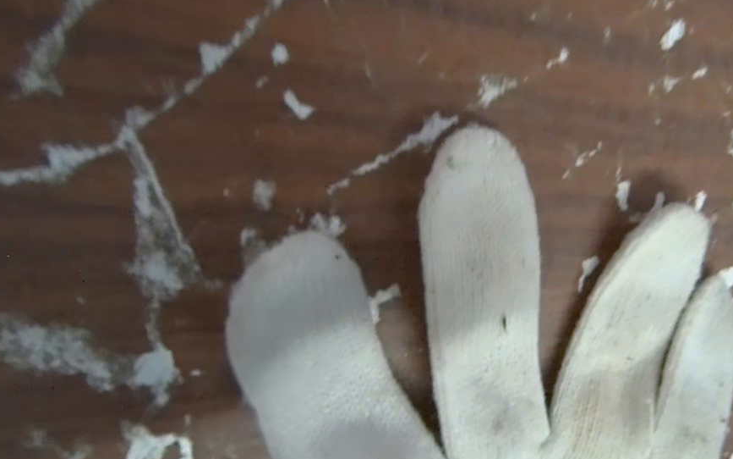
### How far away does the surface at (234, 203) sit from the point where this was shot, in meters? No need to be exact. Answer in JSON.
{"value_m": 0.12}

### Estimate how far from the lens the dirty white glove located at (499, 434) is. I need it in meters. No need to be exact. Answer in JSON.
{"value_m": 0.13}

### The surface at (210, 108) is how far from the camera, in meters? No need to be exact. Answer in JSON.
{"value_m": 0.12}

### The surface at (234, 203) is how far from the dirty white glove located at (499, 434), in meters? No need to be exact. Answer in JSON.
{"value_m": 0.08}

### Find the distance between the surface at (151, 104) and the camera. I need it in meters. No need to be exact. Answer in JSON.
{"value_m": 0.12}

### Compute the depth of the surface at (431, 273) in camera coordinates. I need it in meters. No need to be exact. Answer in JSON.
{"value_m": 0.12}

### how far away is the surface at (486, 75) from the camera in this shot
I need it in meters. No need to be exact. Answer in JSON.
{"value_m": 0.13}

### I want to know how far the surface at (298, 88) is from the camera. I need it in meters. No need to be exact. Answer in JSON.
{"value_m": 0.12}

